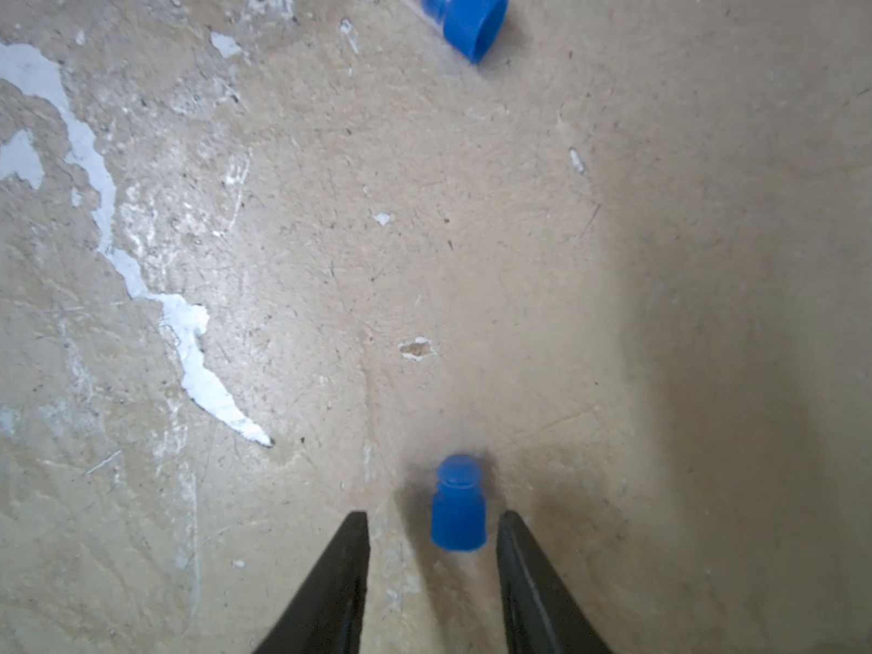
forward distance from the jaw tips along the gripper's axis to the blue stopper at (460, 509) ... 0.8 centimetres
